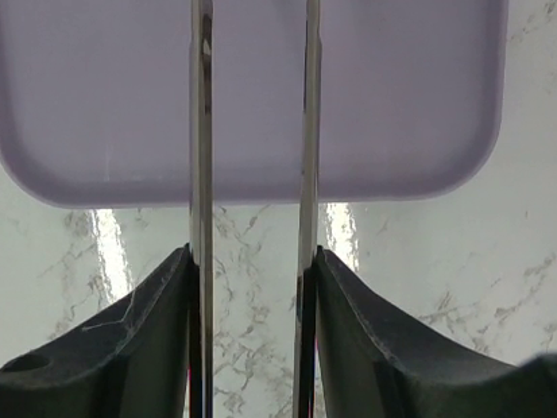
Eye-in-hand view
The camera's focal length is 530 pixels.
Distance of the spot at [314, 101] from the lens?
1: 1013 millimeters
2: 619 millimeters
3: 232 millimeters
4: 379 millimeters
3
Camera distance of the spot at [33, 258]?
1: 254 millimeters
2: 431 millimeters
3: 150 millimeters
1
Is the spot at [301, 224] in excess of 100 millimeters from the lens?
1: No
2: Yes
2
